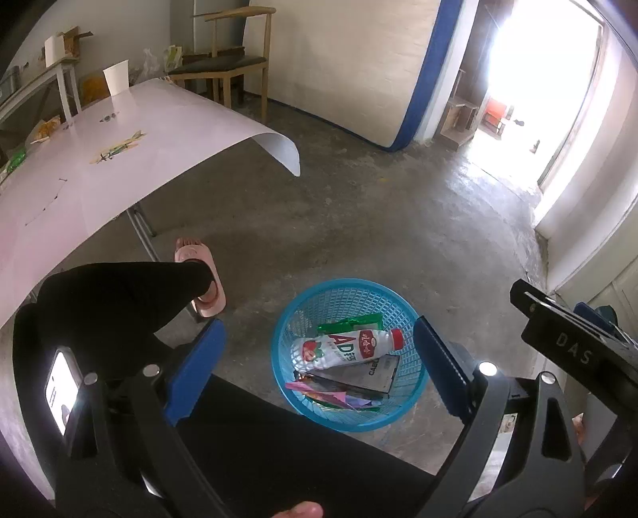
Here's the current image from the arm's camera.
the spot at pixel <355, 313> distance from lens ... 18.4 in.
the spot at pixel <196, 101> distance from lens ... 9.6 in.
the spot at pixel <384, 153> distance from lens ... 45.1 in.
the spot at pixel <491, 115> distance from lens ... 90.3 in.
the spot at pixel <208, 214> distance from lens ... 29.6 in.
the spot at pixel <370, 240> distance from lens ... 30.0 in.
